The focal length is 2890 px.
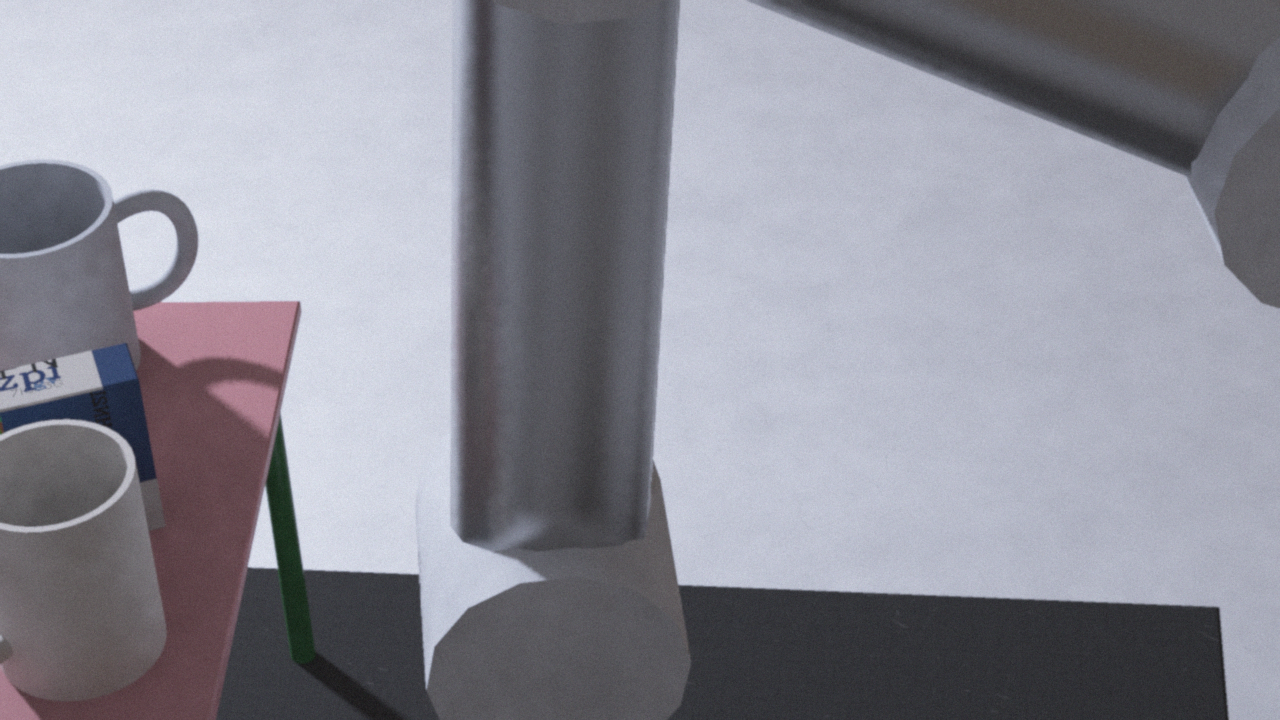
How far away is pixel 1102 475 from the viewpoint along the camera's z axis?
8.389 ft

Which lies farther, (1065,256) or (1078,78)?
(1065,256)

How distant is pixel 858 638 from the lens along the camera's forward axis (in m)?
1.435

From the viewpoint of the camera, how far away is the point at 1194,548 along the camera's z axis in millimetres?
2476

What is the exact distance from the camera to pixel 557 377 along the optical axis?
1.071m

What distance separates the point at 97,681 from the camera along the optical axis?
113.3 centimetres

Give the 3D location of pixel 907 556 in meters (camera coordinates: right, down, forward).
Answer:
(0.229, 0.169, 2.482)

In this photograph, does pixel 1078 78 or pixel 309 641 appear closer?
pixel 1078 78

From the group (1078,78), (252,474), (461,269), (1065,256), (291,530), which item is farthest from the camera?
(1065,256)

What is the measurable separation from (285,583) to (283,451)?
0.081 meters

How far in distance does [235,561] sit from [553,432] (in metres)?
0.184

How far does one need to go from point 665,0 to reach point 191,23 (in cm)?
230.5

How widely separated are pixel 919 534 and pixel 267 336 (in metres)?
1.263

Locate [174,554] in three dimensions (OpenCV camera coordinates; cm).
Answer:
(-19.4, 8.1, 120.3)

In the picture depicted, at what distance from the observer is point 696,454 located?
2601 millimetres

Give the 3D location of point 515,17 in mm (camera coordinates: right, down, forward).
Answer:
(-42, -116, 982)

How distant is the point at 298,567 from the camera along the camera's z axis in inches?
55.09

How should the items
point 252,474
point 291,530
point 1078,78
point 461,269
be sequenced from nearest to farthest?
point 1078,78 < point 461,269 < point 252,474 < point 291,530

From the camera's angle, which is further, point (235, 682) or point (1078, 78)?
point (235, 682)

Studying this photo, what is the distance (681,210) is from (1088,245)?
0.406 metres

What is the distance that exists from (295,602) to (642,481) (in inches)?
13.20

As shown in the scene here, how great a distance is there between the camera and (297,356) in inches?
107.77

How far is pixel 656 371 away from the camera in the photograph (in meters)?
1.113
